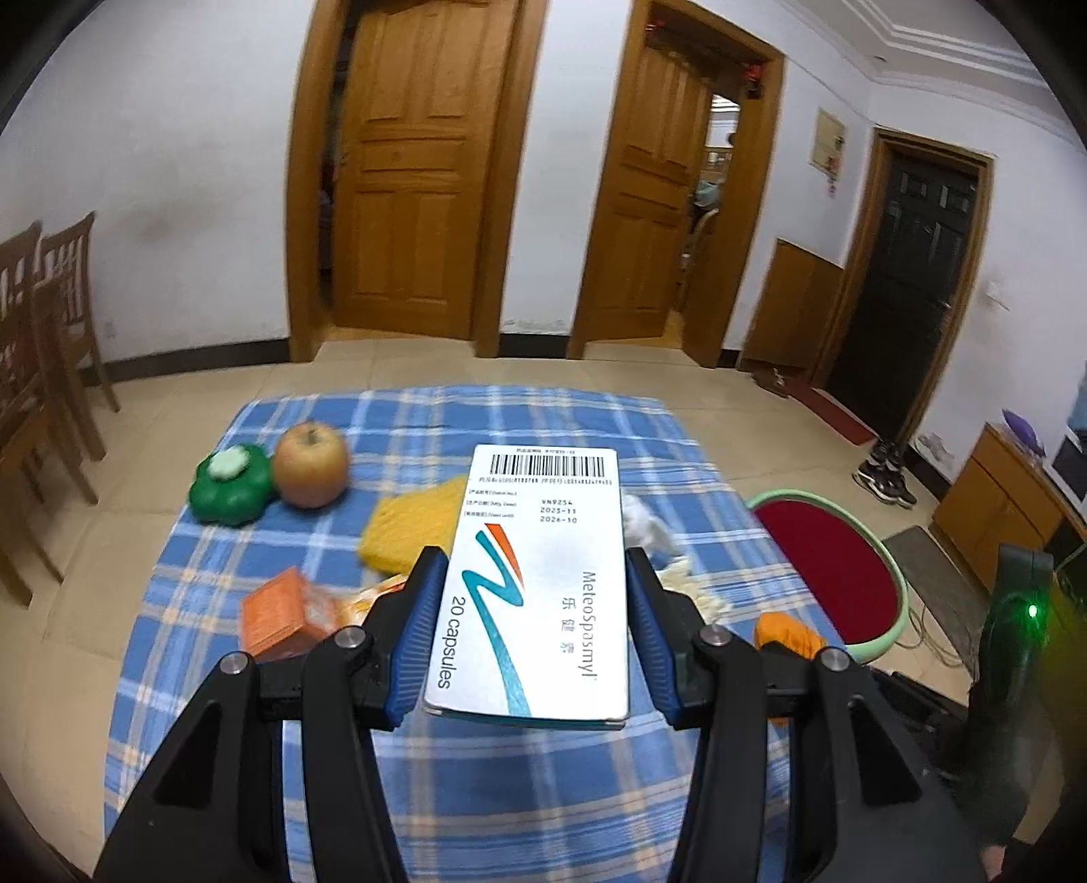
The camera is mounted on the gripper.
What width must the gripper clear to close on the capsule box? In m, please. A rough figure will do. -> 0.05 m
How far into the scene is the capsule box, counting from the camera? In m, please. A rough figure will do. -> 0.10 m
